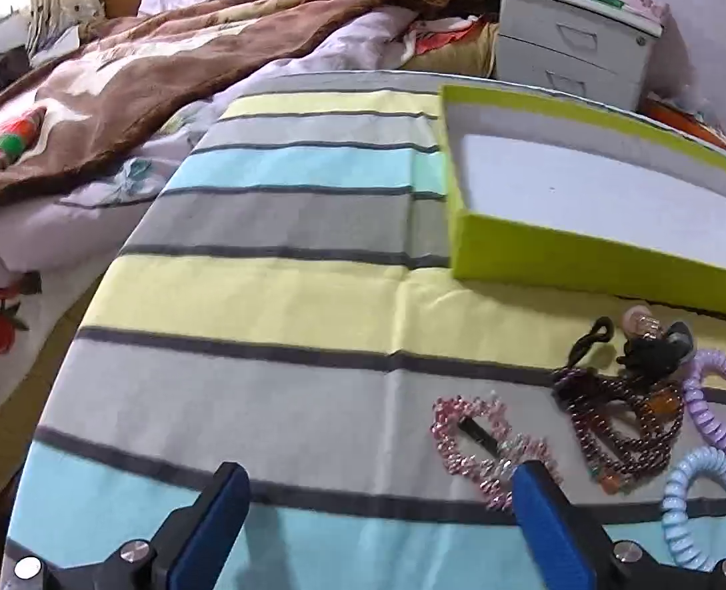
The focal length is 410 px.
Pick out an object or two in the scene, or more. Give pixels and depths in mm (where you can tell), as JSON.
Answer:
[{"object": "green box", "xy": [618, 260], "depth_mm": 145}, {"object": "pink bead bracelet", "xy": [485, 450]}]

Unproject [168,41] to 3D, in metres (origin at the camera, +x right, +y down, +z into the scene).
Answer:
(-0.531, -0.723, 0.882)

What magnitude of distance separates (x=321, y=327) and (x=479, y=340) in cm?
6.0

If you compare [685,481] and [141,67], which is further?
[141,67]

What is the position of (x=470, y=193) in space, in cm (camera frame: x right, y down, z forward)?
(5.6, -5.5, 20.8)

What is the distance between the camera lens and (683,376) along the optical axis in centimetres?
13.3

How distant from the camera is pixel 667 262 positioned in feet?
0.46

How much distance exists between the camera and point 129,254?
19.3cm

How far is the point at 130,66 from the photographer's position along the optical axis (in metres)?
0.58

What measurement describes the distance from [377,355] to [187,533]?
0.301 feet

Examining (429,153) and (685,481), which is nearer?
(685,481)

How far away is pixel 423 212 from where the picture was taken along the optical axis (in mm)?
201

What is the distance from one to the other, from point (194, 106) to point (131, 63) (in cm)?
33.3

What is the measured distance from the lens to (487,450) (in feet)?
0.40

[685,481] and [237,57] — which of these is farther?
[237,57]

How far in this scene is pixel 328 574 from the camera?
0.323 ft

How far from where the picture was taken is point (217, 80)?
1.627 ft

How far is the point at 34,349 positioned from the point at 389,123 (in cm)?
44.5
